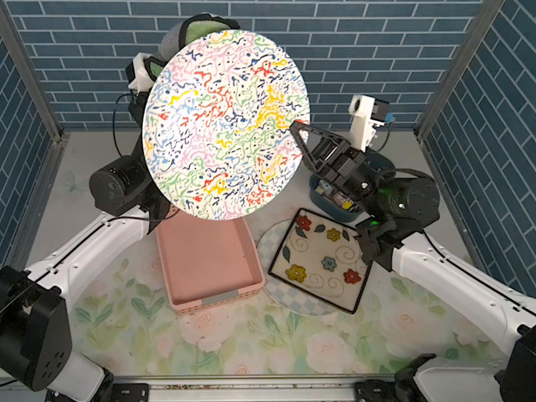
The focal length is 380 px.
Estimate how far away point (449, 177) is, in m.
1.143
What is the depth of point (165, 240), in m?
0.975
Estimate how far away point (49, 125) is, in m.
1.215
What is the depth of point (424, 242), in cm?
56.1
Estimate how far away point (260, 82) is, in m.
0.524
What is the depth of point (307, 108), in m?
0.563
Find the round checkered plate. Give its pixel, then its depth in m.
(298, 299), 0.885 m
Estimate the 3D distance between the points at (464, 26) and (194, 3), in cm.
70.2
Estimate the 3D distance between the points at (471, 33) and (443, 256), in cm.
72.9
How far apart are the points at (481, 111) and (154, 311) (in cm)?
95.9
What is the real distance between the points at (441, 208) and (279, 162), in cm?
72.2
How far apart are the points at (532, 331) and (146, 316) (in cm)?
69.5
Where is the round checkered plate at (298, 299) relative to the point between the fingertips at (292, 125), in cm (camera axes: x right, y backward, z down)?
6.9, -31.6, 36.9
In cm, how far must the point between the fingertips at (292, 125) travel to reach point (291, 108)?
2.5
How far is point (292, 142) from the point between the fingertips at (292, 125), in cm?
2.6
